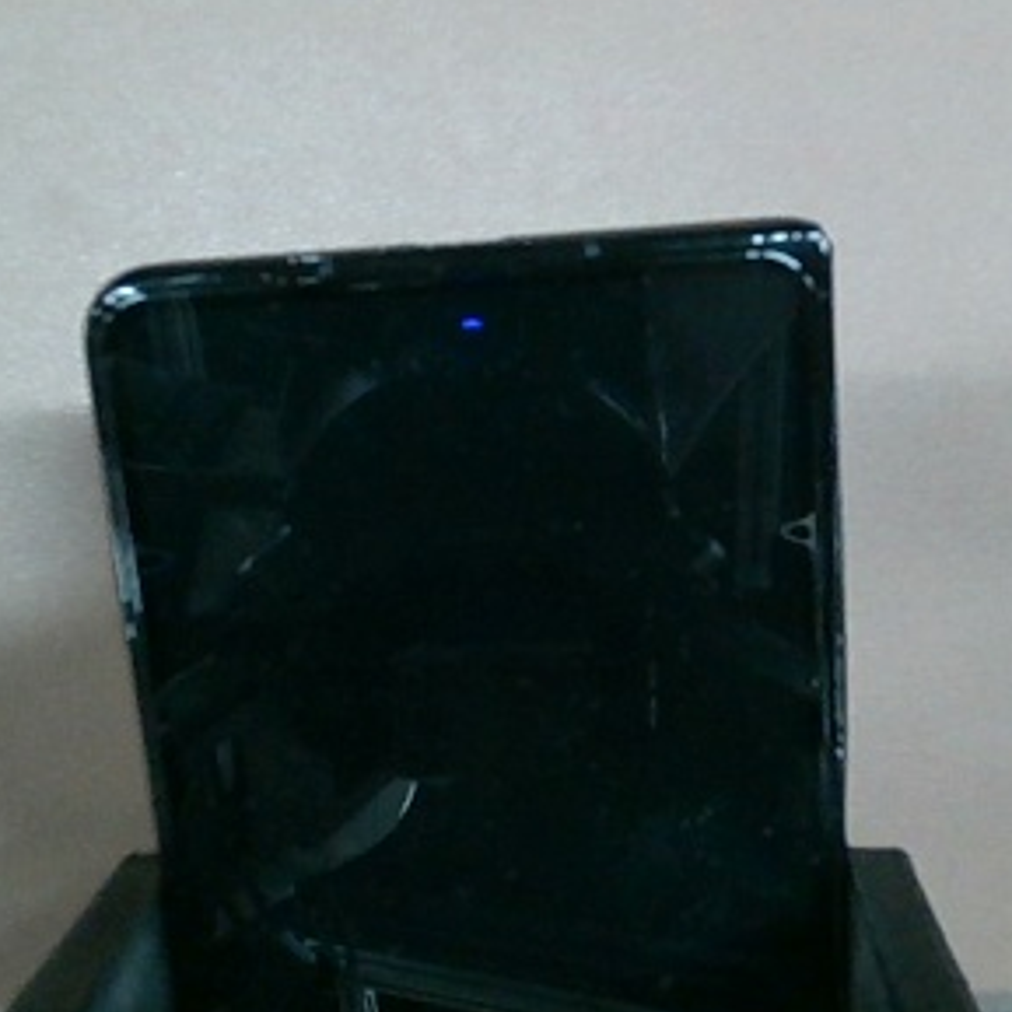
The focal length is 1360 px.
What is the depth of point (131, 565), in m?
0.131
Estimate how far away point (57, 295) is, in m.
0.198
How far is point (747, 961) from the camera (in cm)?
13.9
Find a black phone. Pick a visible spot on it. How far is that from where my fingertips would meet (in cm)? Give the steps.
Where the fingertips would meet: pixel (521, 899), depth ≈ 16.4 cm
Black phone: pixel (474, 520), depth ≈ 13.0 cm
Ahead = object depth - fingertip depth = 13.0 - 16.4 = -3.4 cm
Right of the fingertips ≈ -0.2 cm
Down from the fingertips ≈ -4.9 cm
Straight-line distance = √(ahead² + right² + down²) = √((-3.4)² + (-0.2)² + (-4.9)²) = 6.0 cm
